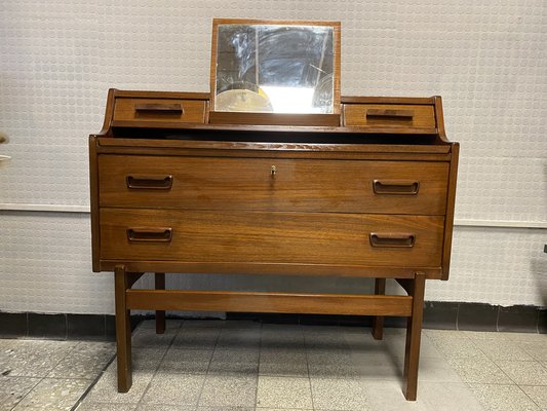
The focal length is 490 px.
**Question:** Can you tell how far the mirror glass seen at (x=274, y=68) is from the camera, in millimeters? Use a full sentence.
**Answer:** The mirror glass seen at (x=274, y=68) has a depth from the camera of 1568 millimeters.

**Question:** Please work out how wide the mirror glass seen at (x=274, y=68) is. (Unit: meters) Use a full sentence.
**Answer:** The mirror glass seen at (x=274, y=68) has a width of 0.375 meters.

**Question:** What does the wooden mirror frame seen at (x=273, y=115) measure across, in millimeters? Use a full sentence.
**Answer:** The wooden mirror frame seen at (x=273, y=115) has a width of 374 millimeters.

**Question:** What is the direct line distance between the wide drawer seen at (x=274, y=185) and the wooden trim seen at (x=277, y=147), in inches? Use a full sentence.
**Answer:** As the crow flies, the wide drawer seen at (x=274, y=185) to the wooden trim seen at (x=277, y=147) is 4.2 inches.

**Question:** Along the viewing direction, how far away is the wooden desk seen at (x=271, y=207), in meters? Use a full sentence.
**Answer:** The wooden desk seen at (x=271, y=207) has a depth from the camera of 1.371 meters.

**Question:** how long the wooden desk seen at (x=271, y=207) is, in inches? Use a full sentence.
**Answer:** The real-world length of the wooden desk seen at (x=271, y=207) comes to approximately 40.0 inches.

